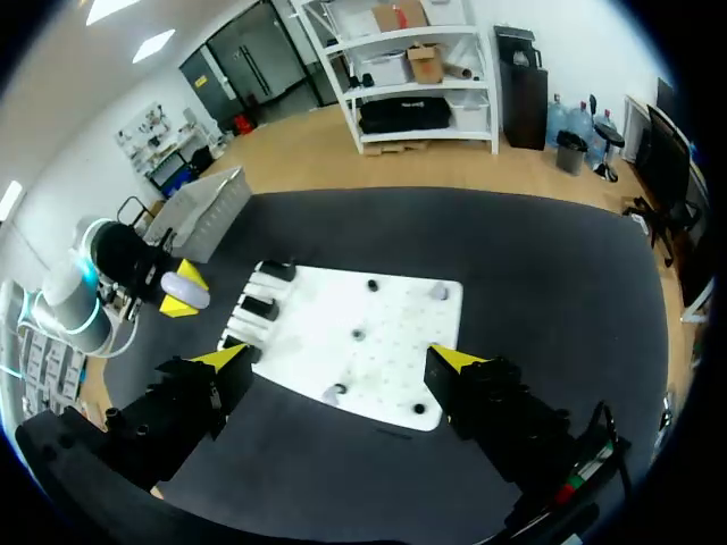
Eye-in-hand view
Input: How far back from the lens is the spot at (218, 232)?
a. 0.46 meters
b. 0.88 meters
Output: a
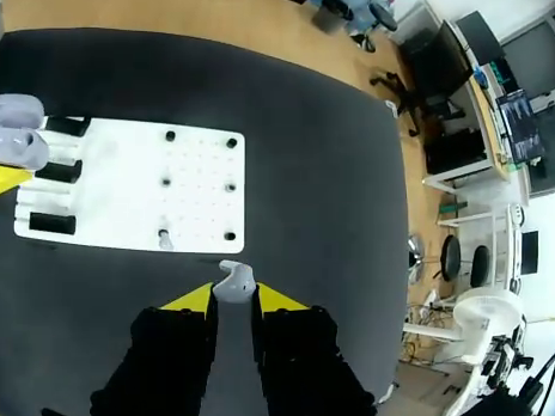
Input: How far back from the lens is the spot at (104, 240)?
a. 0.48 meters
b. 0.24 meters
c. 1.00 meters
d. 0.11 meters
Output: b
